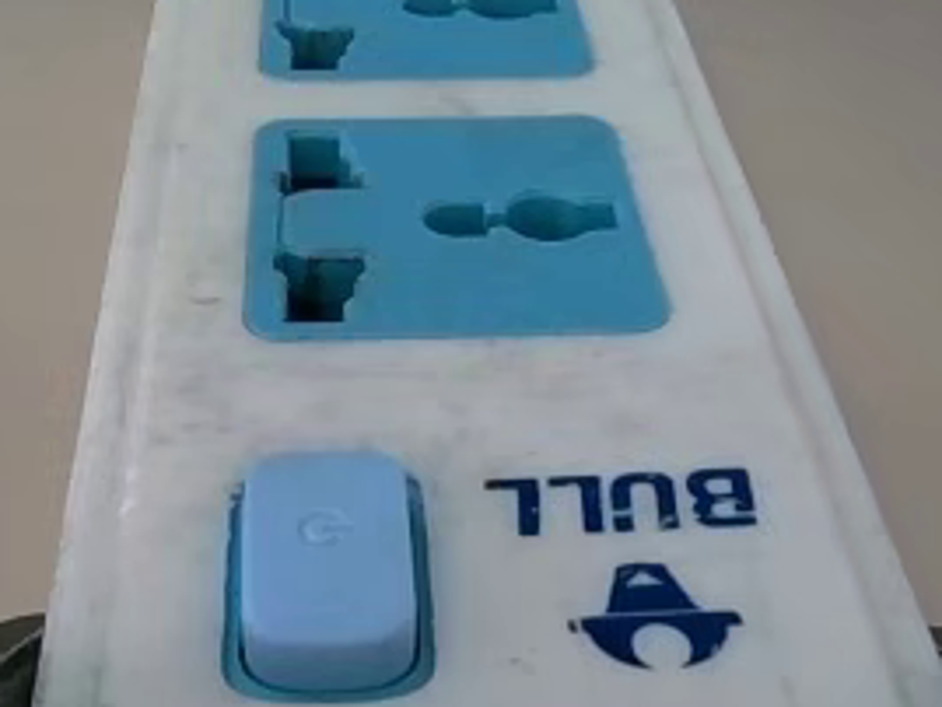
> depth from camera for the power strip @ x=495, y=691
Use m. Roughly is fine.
Approx. 0.08 meters.
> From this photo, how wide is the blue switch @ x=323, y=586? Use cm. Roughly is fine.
Approx. 1 centimeter.
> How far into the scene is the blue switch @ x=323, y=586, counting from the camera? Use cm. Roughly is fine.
Approx. 8 centimeters.
